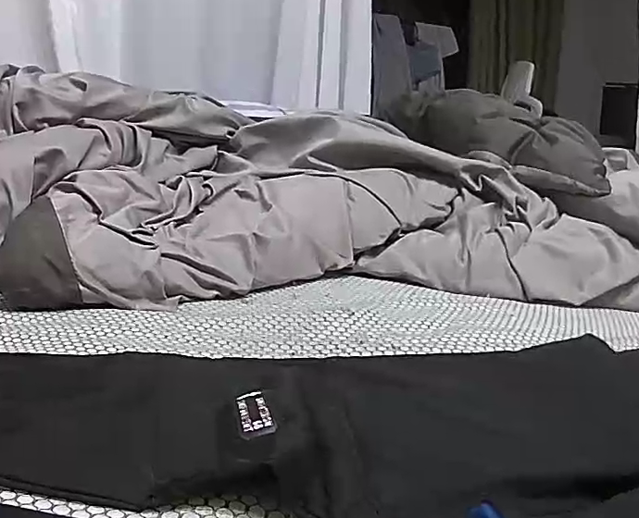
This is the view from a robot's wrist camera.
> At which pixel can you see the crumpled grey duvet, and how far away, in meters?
(290, 205), 0.84 m
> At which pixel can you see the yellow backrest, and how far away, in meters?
Not in this picture
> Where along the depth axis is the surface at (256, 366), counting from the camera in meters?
Roughly 0.48 m
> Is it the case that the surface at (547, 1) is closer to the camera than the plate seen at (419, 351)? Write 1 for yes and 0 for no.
Not in this picture
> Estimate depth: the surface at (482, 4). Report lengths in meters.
Roughly 4.58 m
